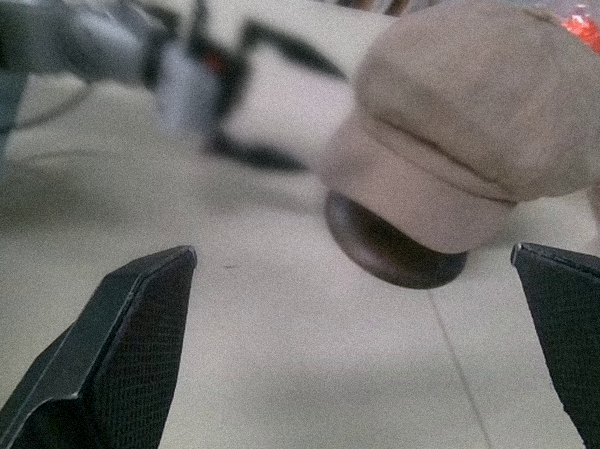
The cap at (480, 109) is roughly 0.191m across.
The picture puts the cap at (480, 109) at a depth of 0.301m.
